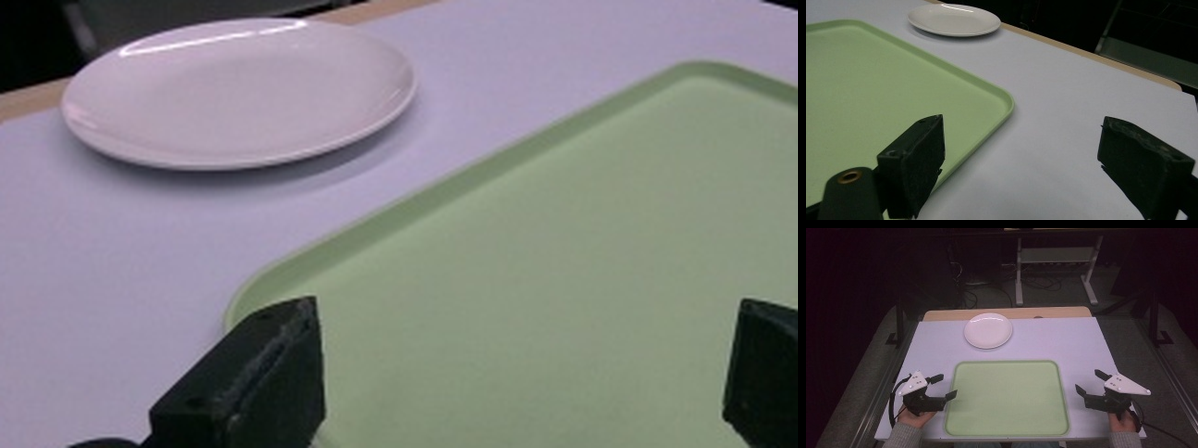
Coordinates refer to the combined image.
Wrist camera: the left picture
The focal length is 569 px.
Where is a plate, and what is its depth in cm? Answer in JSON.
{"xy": [239, 90], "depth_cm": 36.2}
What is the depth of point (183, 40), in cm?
38.6
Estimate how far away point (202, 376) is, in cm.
7.1
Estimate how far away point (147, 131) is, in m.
0.319
